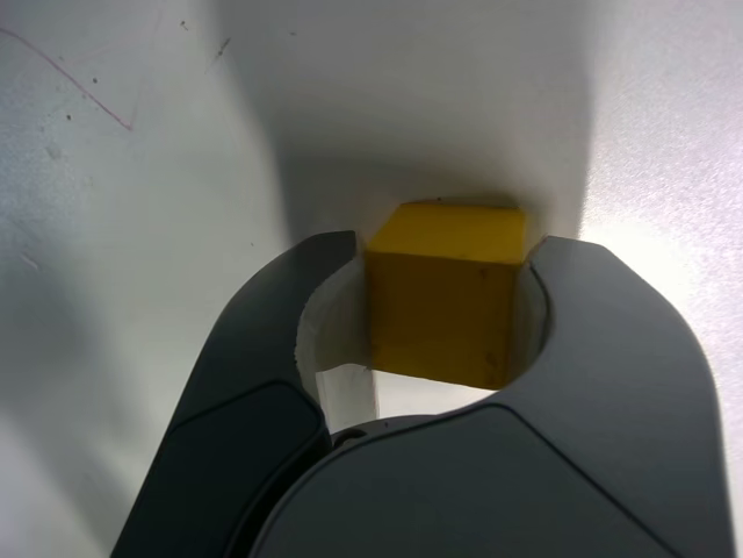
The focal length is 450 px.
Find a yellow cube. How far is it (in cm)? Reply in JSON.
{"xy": [444, 292], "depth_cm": 10.9}
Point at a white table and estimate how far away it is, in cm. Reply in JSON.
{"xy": [141, 140], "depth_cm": 16.3}
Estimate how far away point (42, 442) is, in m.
0.300
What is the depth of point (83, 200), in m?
0.186
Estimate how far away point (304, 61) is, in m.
0.131
